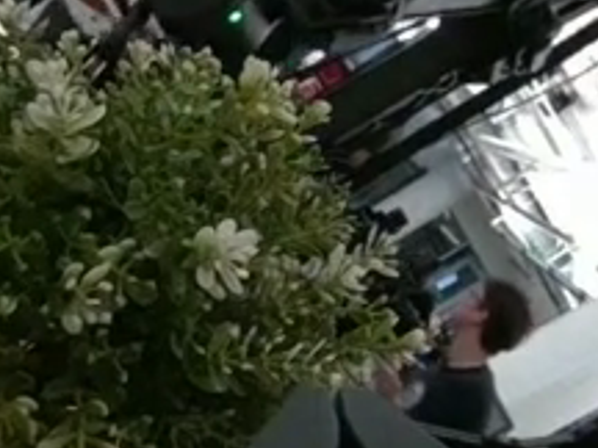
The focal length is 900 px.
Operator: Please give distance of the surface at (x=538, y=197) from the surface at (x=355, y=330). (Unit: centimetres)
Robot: Roughly 440.3 centimeters in a straight line.
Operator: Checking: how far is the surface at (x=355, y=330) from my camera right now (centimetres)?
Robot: Maybe 26.5 centimeters.
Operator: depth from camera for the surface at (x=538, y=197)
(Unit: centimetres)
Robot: The surface at (x=538, y=197) sits about 450.8 centimeters away.
